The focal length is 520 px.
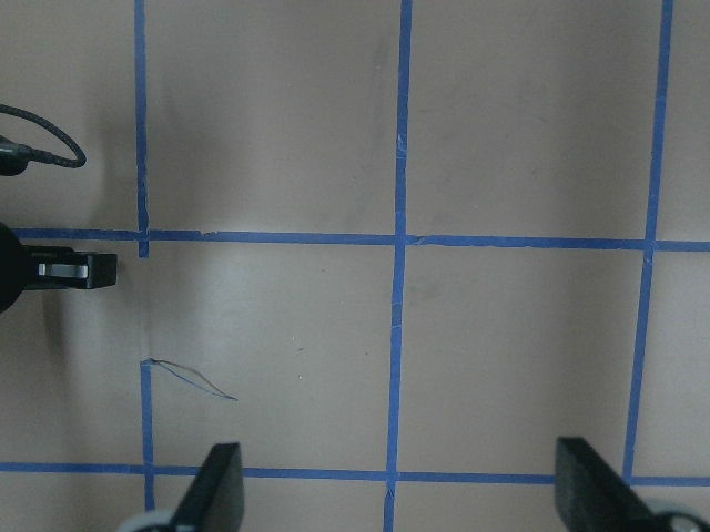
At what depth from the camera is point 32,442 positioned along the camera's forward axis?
1.712 ft

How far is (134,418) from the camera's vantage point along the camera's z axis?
1.700ft

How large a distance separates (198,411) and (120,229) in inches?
7.65

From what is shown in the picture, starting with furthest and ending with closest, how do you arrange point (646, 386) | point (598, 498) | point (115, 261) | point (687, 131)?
point (646, 386), point (687, 131), point (115, 261), point (598, 498)

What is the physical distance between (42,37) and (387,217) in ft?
1.180

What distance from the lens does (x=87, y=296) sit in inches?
19.79

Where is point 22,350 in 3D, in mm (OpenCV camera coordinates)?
(-332, 84, 510)

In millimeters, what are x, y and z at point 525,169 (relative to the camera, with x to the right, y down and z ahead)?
(158, -92, 486)

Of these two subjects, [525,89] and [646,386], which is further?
[646,386]

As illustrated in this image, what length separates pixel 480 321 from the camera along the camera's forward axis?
19.87 inches

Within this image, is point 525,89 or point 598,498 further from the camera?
point 525,89

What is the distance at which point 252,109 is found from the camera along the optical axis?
18.90 inches

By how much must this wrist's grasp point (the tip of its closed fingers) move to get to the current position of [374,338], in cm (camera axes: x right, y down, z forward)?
(0.5, 1.4, 34.7)

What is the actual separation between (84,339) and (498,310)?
407mm

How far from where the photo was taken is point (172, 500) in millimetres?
529

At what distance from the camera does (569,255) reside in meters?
0.496

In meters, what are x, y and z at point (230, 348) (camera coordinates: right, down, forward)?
(-0.125, 0.081, 0.509)

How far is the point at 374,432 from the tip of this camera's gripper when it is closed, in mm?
376

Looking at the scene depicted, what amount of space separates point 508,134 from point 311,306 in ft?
0.814

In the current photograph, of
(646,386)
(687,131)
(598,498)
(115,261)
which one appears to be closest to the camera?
(598,498)

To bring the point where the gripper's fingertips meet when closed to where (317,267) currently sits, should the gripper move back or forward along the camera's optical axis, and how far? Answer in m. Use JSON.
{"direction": "forward", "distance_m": 0.338}

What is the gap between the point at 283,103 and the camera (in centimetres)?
47.9

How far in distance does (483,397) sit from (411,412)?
0.241 ft

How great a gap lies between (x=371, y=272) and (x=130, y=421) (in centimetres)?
28.6

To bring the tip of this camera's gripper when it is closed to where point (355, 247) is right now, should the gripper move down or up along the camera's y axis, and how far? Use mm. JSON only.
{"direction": "up", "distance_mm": 75}

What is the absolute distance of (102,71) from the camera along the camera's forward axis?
1.562 ft
